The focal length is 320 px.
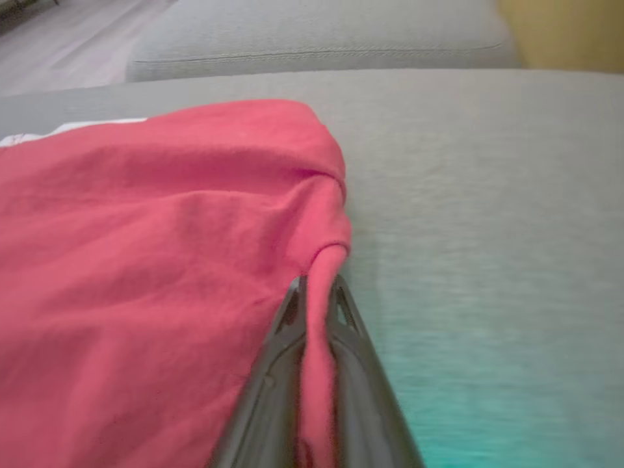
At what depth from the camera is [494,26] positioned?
1.432 ft

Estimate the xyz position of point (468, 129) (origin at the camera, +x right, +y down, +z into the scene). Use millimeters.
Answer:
(96, -64, 199)

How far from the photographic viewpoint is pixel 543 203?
15.0 centimetres

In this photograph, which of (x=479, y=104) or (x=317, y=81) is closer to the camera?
(x=479, y=104)

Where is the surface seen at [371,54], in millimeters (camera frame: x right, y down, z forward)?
(73, -220, 409)

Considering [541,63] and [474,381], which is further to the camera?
[541,63]

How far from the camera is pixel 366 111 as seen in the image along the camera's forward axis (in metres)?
0.221

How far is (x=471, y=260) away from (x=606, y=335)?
2.01 inches

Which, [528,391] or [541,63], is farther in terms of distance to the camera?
[541,63]

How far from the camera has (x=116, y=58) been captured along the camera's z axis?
147.3cm

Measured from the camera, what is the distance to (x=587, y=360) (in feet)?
0.331

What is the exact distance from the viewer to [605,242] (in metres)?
0.133

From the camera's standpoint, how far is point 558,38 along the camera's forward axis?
1.305 ft

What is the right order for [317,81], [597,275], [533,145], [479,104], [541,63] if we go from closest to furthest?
[597,275], [533,145], [479,104], [317,81], [541,63]

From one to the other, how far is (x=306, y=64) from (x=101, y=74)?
1370 mm

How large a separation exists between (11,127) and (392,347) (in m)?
0.331

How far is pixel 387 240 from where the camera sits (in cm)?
13.9

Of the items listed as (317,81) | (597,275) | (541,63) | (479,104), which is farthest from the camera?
(541,63)

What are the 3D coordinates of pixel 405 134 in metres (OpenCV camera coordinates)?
(0.056, -0.059, 0.197)

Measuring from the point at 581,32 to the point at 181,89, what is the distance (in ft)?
1.446

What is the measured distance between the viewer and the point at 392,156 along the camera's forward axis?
18.2cm

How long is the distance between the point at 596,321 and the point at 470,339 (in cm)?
4.8

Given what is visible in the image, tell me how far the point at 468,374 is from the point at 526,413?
19mm
